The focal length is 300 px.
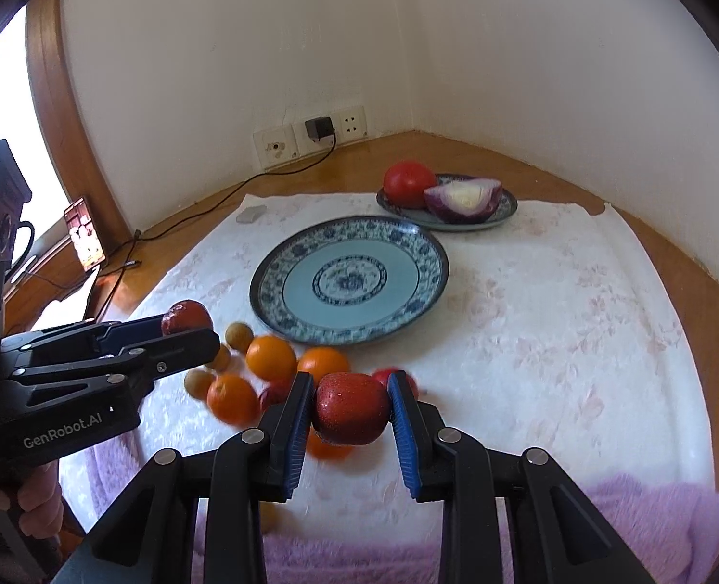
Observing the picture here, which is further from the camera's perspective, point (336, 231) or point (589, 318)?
point (336, 231)

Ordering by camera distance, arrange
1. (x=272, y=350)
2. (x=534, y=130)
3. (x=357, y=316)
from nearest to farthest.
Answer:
(x=272, y=350)
(x=357, y=316)
(x=534, y=130)

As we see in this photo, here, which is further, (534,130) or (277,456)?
(534,130)

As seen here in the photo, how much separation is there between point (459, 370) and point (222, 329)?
0.202 meters

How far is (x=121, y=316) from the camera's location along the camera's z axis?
0.991ft

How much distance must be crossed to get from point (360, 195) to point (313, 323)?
255 millimetres

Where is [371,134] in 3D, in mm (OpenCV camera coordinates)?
(31, -395, 669)

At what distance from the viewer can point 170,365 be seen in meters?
0.113

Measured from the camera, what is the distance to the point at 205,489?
0.193 ft

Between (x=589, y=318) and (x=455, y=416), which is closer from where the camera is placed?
(x=455, y=416)

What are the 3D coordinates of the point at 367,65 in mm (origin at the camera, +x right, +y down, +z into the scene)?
(22, -541, 556)

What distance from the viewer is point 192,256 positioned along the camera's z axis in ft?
1.193

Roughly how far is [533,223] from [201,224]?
19.93 inches

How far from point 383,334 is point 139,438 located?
8.43 inches

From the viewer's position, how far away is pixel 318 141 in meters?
0.613

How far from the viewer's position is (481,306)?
0.225m

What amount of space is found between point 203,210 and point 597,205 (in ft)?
2.271

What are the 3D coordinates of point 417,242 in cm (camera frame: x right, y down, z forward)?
(5.6, -4.8, 28.1)

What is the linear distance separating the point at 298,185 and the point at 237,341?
0.357 m

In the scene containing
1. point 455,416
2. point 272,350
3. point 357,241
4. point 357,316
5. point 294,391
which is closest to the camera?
point 294,391

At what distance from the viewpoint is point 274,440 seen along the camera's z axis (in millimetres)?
74

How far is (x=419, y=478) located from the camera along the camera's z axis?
63 millimetres

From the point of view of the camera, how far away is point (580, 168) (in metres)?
0.369
